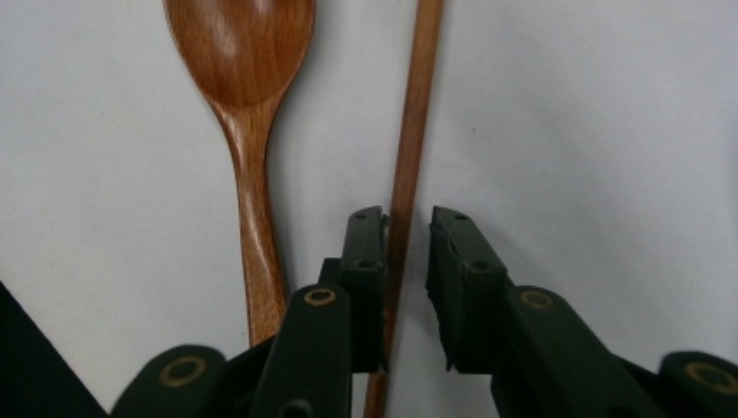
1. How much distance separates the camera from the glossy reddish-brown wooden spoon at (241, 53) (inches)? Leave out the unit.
3.9
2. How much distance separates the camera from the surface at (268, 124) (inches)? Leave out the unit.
4.0
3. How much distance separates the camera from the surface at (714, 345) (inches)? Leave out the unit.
4.3
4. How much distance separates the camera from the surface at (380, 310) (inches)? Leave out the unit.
2.8
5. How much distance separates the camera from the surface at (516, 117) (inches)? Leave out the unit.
4.3
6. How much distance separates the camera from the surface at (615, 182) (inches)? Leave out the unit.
4.3
